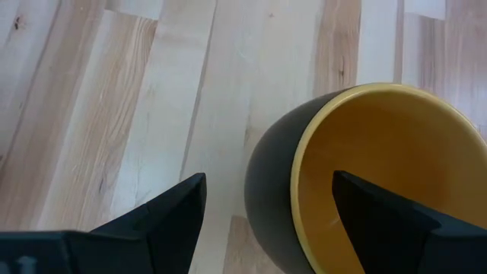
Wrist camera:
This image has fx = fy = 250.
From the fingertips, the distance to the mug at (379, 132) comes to 6.7 centimetres.
